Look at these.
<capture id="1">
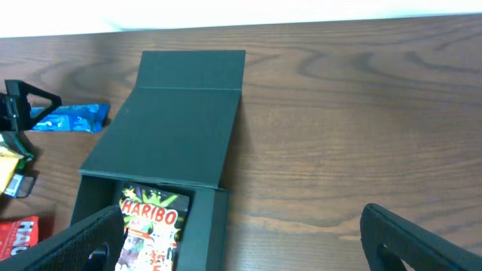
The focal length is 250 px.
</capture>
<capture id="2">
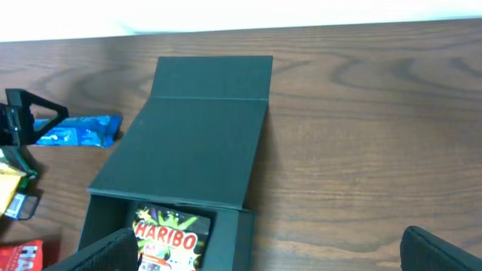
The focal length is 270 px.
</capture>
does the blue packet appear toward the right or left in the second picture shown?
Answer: left
